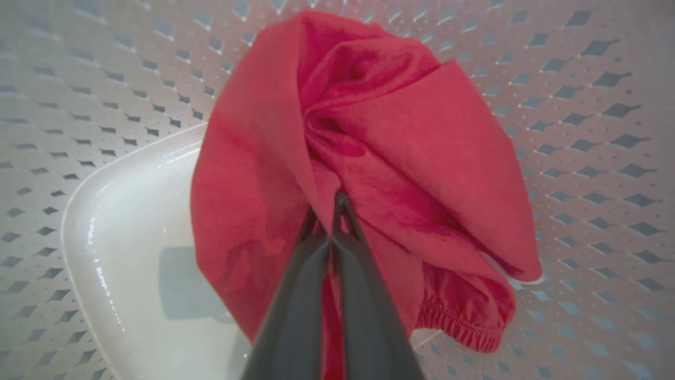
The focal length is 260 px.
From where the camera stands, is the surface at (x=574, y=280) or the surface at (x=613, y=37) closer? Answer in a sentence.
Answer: In this photo, of the surface at (x=574, y=280) and the surface at (x=613, y=37), the one closer to the camera is the surface at (x=613, y=37).
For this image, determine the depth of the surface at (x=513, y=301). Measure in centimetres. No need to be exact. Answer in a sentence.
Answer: The distance from the camera to the surface at (x=513, y=301) is 13 cm.
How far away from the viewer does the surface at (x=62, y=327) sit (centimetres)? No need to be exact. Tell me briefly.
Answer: The depth of the surface at (x=62, y=327) is 13 cm.
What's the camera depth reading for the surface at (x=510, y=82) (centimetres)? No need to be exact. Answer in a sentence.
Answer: Relative to the camera, the surface at (x=510, y=82) sits at a depth of 11 cm.
